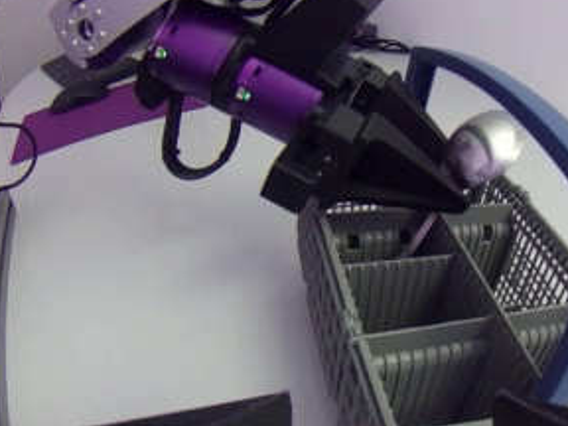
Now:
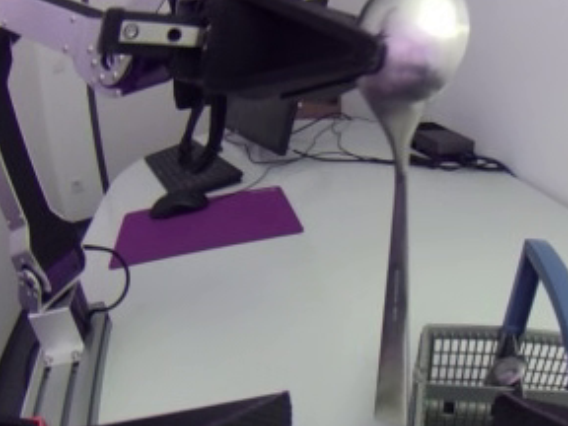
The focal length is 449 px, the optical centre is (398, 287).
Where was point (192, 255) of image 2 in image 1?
[95, 139]
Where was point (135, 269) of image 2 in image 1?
[37, 160]
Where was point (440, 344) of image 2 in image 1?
hidden
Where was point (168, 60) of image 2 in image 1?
moved
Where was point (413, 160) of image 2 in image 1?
hidden
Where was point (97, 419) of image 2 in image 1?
[6, 303]
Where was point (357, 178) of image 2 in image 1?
hidden
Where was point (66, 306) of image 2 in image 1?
out of view
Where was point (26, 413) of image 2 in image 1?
out of view
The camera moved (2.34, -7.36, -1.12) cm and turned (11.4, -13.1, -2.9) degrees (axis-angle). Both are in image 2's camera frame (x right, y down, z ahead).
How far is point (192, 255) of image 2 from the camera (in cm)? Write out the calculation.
Match in image 1: (95, 139)
Lens distortion: too large to triangulate
Depth by eye ≈ 68.9 cm
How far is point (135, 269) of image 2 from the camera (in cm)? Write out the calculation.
Match in image 1: (37, 160)
Lens distortion: too large to triangulate
Depth by eye ≈ 64.3 cm
